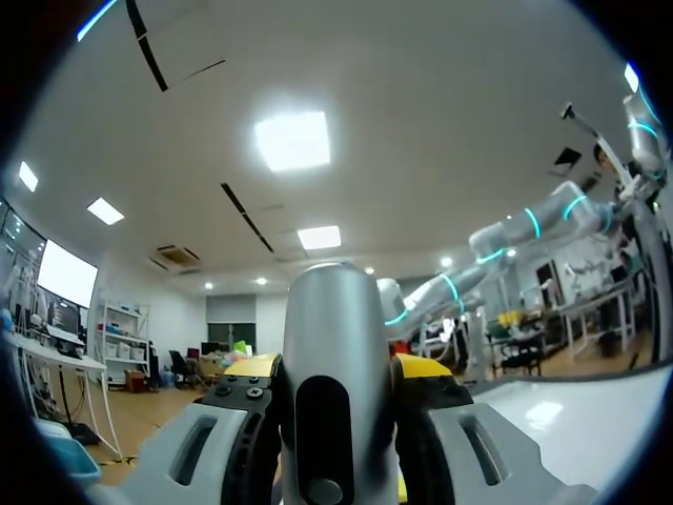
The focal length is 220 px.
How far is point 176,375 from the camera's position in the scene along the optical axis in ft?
11.28

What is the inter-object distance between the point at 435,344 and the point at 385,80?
4925mm

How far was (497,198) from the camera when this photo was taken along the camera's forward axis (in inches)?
107.65

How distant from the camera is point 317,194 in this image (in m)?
2.50

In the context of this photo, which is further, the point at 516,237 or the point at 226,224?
the point at 226,224

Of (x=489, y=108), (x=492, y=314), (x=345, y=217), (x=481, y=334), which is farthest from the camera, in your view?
(x=492, y=314)

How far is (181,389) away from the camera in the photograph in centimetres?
312.8

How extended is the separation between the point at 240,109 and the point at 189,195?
4.228 ft

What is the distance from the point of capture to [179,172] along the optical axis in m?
1.74

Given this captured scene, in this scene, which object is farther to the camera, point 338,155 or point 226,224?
point 226,224

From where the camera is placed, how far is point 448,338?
4.21 m

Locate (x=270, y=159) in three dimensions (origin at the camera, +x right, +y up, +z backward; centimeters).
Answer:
(-65.7, 93.6, -183.5)

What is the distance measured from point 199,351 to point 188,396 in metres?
1.91

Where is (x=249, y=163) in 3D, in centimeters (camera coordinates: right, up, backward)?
(-90.4, 95.3, -190.7)

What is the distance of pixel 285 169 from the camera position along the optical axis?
2.08 meters

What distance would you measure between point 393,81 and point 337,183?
1300 mm

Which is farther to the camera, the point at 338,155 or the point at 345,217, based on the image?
the point at 345,217

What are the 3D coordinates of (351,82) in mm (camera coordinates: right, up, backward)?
(74, 1350, -1290)

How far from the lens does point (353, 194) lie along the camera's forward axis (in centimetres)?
256.2

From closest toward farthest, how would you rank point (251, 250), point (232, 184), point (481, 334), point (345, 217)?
point (481, 334), point (232, 184), point (345, 217), point (251, 250)

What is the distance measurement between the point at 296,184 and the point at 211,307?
4.56 m

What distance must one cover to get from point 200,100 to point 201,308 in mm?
5430

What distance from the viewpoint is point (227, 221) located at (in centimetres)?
267.9
